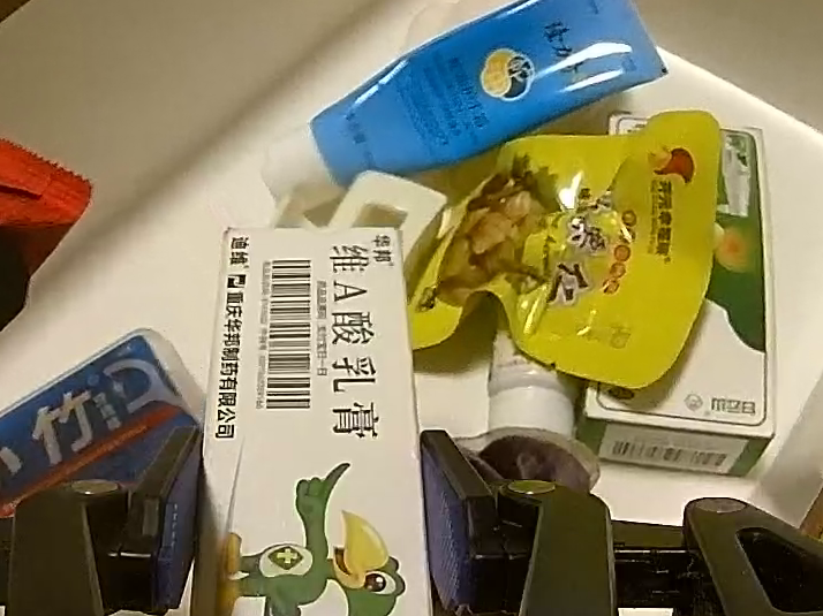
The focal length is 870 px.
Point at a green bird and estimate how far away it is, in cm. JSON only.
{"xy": [300, 567], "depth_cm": 12.0}
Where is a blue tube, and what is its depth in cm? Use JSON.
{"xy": [483, 91], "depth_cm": 28.7}
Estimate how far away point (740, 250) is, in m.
0.243
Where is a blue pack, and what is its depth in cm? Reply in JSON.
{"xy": [70, 426], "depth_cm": 24.4}
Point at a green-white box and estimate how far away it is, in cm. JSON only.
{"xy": [715, 370], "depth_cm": 22.3}
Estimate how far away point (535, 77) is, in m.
0.282
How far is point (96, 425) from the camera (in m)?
0.244
